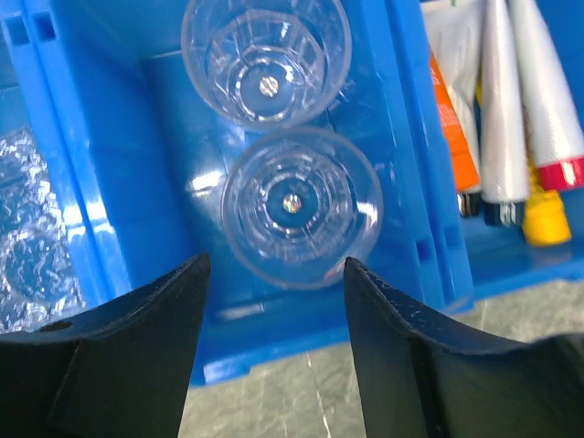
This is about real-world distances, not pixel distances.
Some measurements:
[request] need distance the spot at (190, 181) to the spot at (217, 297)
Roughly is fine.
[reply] 4 in.
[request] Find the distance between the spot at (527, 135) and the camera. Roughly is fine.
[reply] 10 in.
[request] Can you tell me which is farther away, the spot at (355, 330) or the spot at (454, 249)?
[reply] The spot at (454, 249).
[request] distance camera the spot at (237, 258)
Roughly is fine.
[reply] 11 in.
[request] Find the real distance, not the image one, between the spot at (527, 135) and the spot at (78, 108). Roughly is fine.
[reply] 11 in.
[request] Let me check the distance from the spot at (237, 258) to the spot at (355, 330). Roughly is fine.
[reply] 6 in.
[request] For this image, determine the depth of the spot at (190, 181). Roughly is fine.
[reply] 10 in.
